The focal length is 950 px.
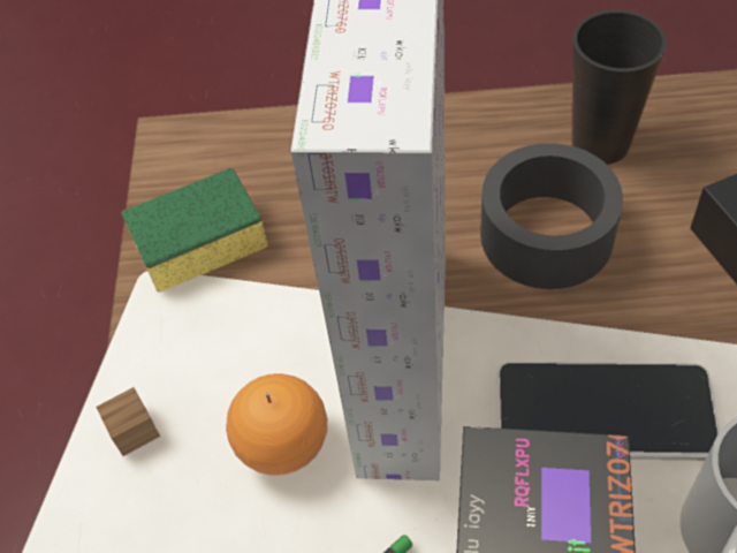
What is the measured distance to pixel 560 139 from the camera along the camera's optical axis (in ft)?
2.562

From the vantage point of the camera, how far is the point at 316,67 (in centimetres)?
39.5

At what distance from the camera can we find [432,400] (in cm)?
52.5

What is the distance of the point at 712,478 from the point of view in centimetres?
51.2

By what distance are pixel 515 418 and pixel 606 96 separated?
0.249 m

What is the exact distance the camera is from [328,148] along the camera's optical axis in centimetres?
36.8

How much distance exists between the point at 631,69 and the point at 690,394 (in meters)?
0.231

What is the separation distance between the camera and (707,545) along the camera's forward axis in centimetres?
54.6

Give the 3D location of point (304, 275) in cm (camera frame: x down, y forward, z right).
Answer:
(0.0, 71.8, -4.8)

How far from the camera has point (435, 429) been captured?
55.3 cm

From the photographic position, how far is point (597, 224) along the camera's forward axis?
0.666 meters

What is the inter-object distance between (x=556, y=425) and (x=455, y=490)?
0.079m

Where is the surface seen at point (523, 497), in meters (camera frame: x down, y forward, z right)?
(0.091, 0.389, 0.064)

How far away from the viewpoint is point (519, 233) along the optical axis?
2.187 feet

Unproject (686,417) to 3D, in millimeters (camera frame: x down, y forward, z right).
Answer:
(93, 617, 209)

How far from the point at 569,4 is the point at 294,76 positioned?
1.870 feet

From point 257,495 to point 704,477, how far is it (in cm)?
27.7
